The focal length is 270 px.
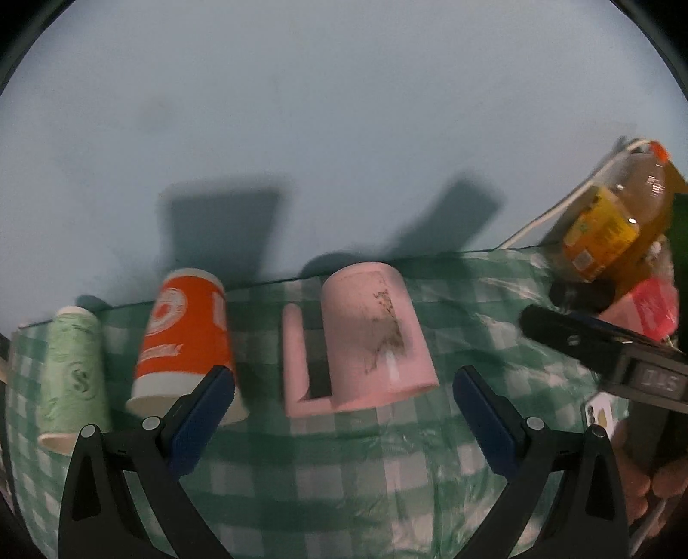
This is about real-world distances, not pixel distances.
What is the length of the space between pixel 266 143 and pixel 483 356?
0.259 meters

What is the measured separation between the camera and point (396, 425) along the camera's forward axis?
0.635ft

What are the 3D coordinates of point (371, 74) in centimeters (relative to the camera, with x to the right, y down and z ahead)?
(1.7, -12.0, 11.0)

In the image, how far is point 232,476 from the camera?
0.516 feet

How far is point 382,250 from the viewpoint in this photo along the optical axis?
0.258m

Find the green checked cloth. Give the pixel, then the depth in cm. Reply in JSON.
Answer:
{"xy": [344, 473], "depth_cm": 17.0}

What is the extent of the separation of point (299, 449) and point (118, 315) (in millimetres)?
233

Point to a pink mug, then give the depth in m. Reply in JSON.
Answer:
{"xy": [374, 339], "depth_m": 0.158}

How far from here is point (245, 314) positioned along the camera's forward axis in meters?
0.231

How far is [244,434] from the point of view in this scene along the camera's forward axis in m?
0.178

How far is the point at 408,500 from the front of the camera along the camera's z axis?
15.9 centimetres

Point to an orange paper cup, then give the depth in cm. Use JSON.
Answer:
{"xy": [185, 339], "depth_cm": 14.3}

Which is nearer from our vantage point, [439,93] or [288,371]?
[439,93]

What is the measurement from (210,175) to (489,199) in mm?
244

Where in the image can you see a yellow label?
[610, 224]

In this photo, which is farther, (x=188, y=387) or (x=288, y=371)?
(x=288, y=371)

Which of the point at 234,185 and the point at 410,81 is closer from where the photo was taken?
the point at 410,81

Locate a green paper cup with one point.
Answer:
(75, 379)

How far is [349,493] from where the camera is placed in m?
0.162

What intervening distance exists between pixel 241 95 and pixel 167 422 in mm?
152

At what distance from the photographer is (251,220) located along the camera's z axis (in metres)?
0.186

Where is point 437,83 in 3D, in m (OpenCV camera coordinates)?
(0.059, -0.127, 0.117)
